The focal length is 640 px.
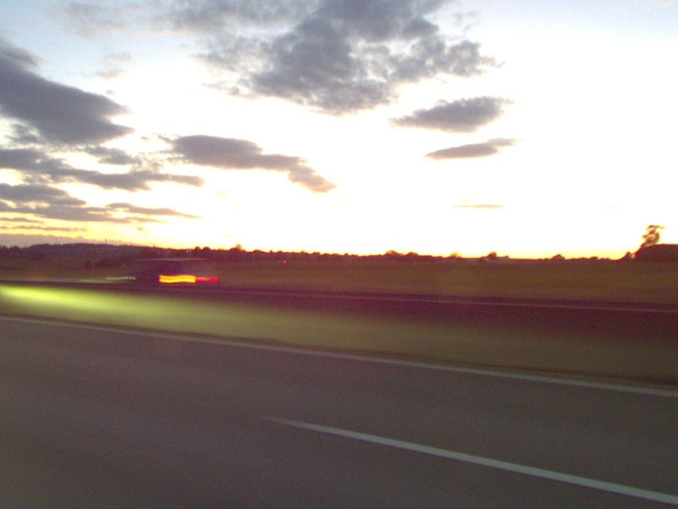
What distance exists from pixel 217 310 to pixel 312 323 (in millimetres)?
2129

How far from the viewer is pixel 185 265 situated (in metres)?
30.6

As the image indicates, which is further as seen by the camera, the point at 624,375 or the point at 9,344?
the point at 9,344

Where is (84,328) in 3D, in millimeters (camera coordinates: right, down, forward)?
(-5399, 1531, 12917)

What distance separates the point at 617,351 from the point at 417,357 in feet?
8.05

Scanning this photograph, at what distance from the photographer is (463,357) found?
9.25 meters

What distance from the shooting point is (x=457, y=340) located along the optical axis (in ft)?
30.9

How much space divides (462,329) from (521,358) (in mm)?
887

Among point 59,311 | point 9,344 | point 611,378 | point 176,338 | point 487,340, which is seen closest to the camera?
point 611,378

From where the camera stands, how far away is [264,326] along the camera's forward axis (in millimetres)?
11124

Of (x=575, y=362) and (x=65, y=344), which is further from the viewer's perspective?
(x=65, y=344)

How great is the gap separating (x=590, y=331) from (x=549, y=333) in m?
0.47

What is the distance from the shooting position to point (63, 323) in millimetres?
13827

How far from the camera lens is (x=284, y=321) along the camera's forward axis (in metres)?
10.9

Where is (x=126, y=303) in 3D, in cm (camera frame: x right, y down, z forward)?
(-452, 101, 1311)

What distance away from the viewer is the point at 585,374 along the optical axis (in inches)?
332

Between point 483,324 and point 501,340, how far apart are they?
314mm

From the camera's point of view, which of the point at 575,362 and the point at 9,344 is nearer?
the point at 575,362

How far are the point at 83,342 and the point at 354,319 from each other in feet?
15.4

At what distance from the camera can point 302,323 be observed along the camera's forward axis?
1075cm

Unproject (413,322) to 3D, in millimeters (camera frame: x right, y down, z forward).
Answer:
(1049, 964, 9761)

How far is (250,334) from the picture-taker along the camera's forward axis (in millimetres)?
11135

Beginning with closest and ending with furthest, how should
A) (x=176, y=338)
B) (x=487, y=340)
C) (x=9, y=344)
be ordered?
(x=487, y=340) → (x=9, y=344) → (x=176, y=338)
